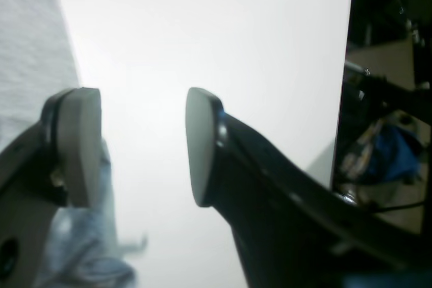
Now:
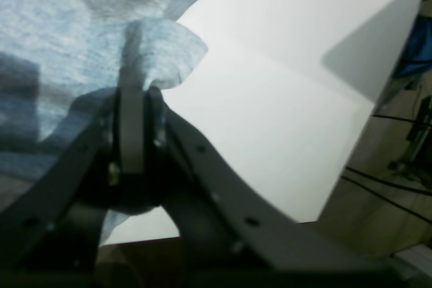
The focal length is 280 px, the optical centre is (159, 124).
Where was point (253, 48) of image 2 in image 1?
[180, 247]
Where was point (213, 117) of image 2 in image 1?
out of view
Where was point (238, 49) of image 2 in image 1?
[168, 252]
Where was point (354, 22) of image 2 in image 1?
hidden
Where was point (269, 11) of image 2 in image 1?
[187, 219]
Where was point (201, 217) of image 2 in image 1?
on the gripper
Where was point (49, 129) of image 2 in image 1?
out of view
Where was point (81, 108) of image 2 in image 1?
out of view
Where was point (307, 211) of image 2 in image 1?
out of view
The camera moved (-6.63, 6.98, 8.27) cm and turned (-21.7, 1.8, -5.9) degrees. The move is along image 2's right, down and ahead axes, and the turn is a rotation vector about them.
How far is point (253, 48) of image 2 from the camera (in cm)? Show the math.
Match in image 1: (180, 247)
Lens distortion: small
With the camera's turn undone = (180, 247) rotated by (21.7, -1.8, 5.9) degrees = (163, 135)
Disparity in x = 163 − 253 = -90 px
Pixels from centre = 163 − 159 = 4 px
Depth = (focal length × move right − pixels from centre × move ahead) ÷ disparity = (280 × (-6.63) − 4 × 8.27) ÷ (-90) = (-1856.4 − 33.08) ÷ (-90) = -1889.48 ÷ (-90) = 21.0 cm
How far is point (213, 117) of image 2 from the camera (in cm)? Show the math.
Match in image 1: out of view, so can't triangulate
Estimated depth ≈ 22.1 cm
